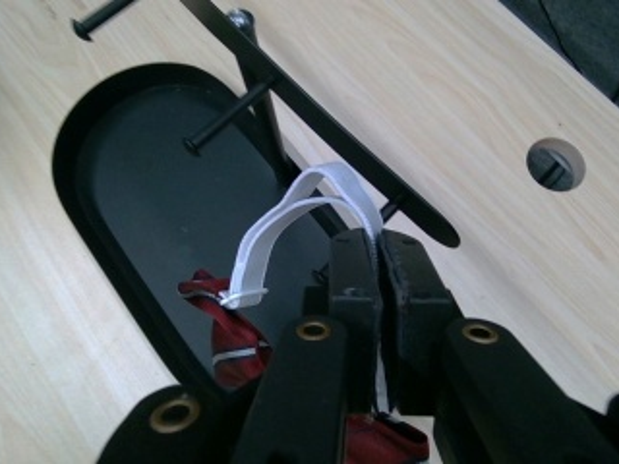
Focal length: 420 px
**Find the distance between the surface at [180, 184] and the camera.**
approx. 345 mm

**What is the direct line distance between the surface at [180, 184] and the surface at [45, 171]?**
approx. 116 mm

**I need to know: is the surface at [426, 294] over 40 mm from the camera? Reply YES or NO.**
YES

**how far away is the surface at [45, 171] from the camera in this shot**
approx. 358 mm

**Tell me how far it is between the surface at [529, 118] and the surface at [39, 379].**
approx. 437 mm

